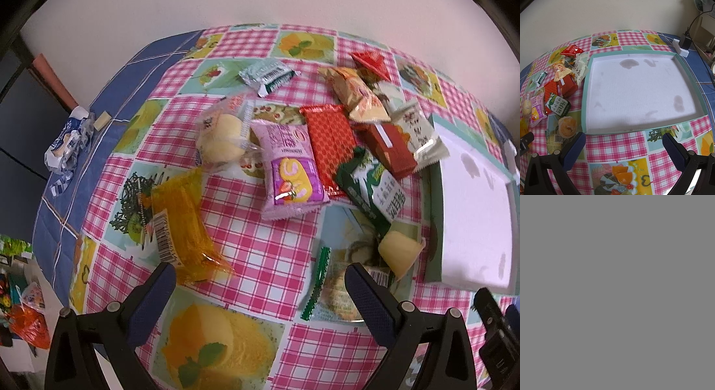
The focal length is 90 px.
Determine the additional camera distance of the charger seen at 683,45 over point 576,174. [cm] 13.0 centimeters.
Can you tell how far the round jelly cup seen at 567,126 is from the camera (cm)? 16.4 centimeters.
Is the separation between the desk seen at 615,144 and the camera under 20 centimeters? Yep.
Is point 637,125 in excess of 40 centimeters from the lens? Nope.
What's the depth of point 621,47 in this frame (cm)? 32.0 centimeters.
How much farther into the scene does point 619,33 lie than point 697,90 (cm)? 18.6 centimeters.
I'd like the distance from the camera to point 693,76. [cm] 23.7 centimeters.
